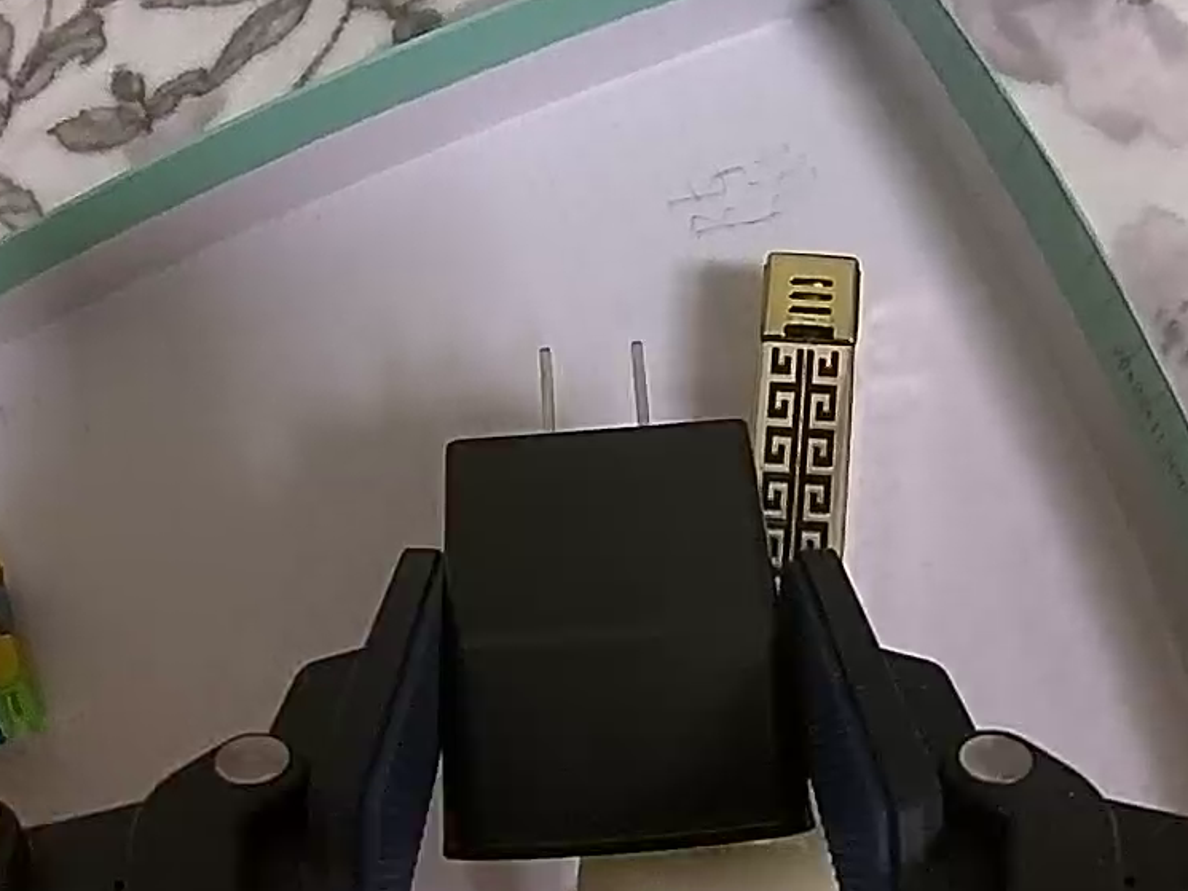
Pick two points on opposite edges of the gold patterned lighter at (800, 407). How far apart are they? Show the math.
True span ≈ 1.5 cm
Opposite edges: (756, 405), (853, 411)
Apparent span = sqrt((853 - 756)^2 + (411 - 405)^2) = 97 px
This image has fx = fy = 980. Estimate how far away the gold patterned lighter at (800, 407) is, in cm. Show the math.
Depth = focal length * true span / apparent span = 980 * 1.5 / 97 = 15.2 cm
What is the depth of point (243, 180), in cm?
19.1
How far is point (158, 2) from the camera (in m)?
0.24
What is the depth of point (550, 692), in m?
0.10
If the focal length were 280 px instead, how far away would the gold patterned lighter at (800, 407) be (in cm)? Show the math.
Depth = focal length * true span / apparent span = 280 * 1.5 / 97 = 4.3 cm
